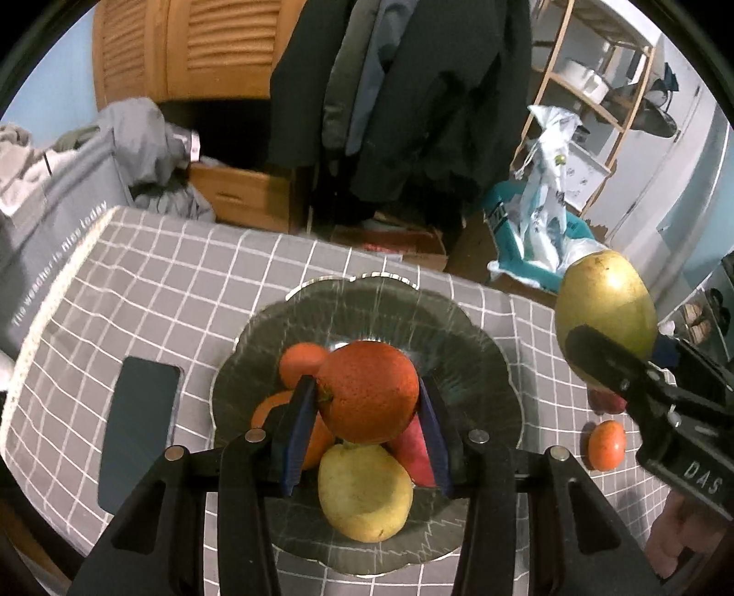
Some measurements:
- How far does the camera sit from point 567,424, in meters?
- It's about 0.254 m away.
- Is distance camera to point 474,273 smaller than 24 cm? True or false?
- false
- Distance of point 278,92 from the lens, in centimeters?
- Estimated at 37.0 cm.
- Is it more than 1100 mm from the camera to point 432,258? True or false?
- false
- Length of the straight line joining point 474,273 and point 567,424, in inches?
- I get 14.2 in.
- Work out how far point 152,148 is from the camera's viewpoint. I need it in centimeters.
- Estimated at 39.8 cm.
